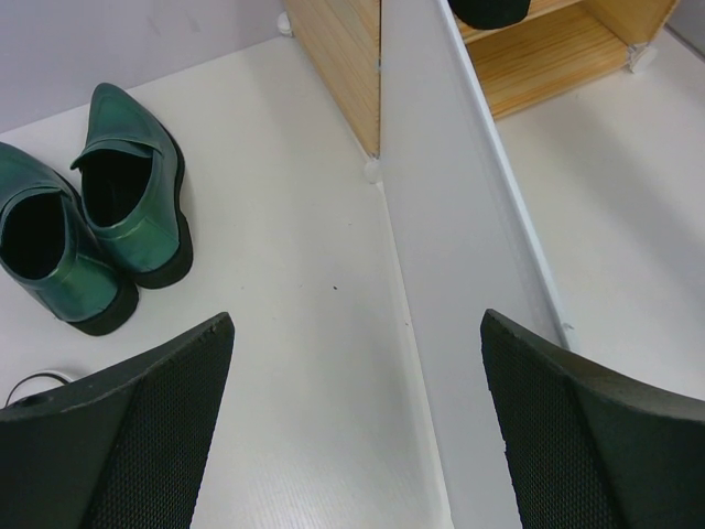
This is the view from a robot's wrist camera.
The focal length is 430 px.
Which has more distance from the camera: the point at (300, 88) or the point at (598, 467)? point at (300, 88)
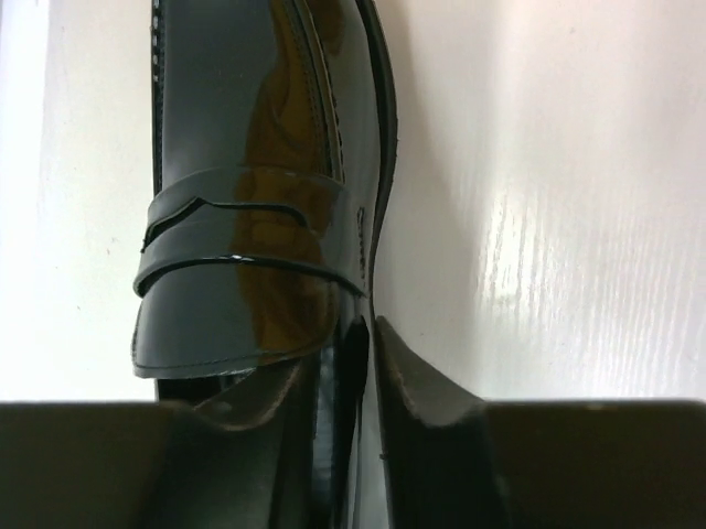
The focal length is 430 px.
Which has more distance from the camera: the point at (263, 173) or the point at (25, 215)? point at (25, 215)
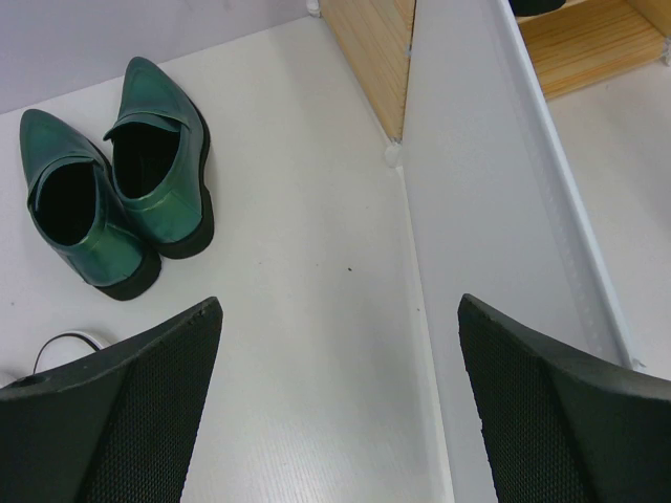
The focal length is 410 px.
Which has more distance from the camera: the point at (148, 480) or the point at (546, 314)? point at (546, 314)
